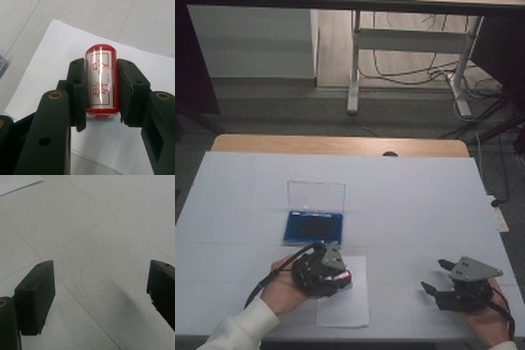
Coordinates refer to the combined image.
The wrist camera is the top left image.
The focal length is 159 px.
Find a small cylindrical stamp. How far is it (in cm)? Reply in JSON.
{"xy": [100, 82], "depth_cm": 10.0}
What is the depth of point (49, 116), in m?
0.066
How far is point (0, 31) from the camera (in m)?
0.157
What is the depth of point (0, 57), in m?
0.139
